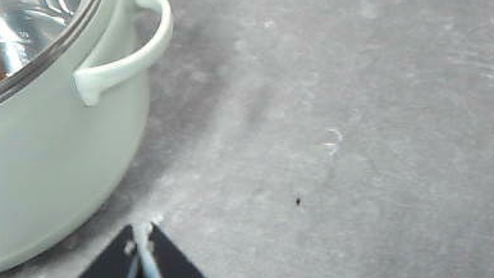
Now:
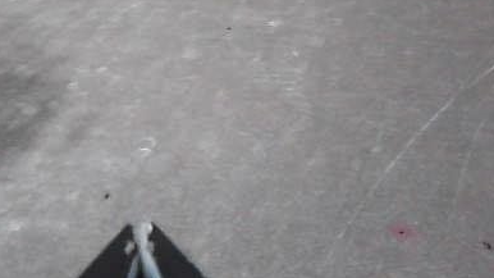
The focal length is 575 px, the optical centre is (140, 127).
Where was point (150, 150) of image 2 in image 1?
[337, 146]
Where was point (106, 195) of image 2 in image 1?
[298, 200]
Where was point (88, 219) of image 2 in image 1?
[283, 228]
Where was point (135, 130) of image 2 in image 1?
[317, 116]
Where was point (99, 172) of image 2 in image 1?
[286, 169]
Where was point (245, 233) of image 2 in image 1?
[451, 270]
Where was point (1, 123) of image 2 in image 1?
[173, 93]
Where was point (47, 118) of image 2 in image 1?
[220, 89]
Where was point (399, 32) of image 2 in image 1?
out of view
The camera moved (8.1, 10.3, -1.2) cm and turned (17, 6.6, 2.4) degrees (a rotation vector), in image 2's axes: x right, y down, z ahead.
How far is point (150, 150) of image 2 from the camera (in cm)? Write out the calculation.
Match in image 1: (337, 146)
Lens distortion: small
Without the rotation = (337, 146) rotated by (-17, -6.6, -2.4) degrees = (278, 313)
Disparity in y = 313 − 150 = 163 px
Pixels from centre = 313 − 127 = 186 px
Depth = (focal length × move down − pixels from centre × move ahead) ÷ disparity = (575 × 10.3 − 186 × (-1.2)) ÷ 163 = (5922.5 − (-223.2)) ÷ 163 = 6145.7 ÷ 163 = 37.7 cm
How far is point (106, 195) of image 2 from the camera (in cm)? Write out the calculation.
Match in image 1: (298, 200)
Lens distortion: small
Without the rotation = (298, 200) rotated by (-17, -6.6, -2.4) degrees = (245, 375)
Disparity in y = 375 − 195 = 180 px
Pixels from centre = 375 − 127 = 248 px
Depth = (focal length × move down − pixels from centre × move ahead) ÷ disparity = (575 × 10.3 − 248 × (-1.2)) ÷ 180 = (5922.5 − (-297.6)) ÷ 180 = 6220.1 ÷ 180 = 34.6 cm
